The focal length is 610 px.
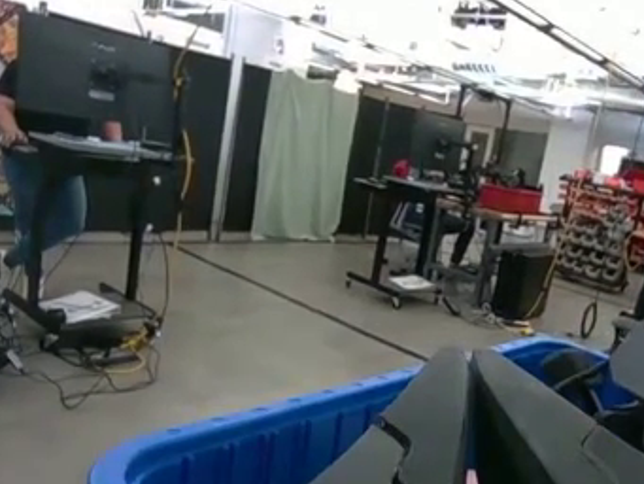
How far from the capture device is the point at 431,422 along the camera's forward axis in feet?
0.240

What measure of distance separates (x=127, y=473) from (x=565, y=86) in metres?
6.248

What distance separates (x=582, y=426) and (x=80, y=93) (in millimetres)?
3796

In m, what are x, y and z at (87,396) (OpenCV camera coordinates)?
(-1.125, 0.755, 3.144)

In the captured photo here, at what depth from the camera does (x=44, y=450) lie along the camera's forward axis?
8.609ft

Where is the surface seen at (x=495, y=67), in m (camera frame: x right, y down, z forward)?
(1.776, -1.782, 6.112)

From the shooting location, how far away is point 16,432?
2.751m

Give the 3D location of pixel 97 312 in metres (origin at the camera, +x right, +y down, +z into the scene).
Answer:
(-1.327, 0.431, 3.888)

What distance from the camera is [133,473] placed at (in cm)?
36.6

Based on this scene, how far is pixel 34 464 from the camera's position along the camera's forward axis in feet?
8.295

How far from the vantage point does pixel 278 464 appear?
1.415 ft

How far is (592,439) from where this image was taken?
6.6 centimetres

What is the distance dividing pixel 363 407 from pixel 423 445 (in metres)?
0.453

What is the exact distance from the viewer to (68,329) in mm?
3697

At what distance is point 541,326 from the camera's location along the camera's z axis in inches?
189.88
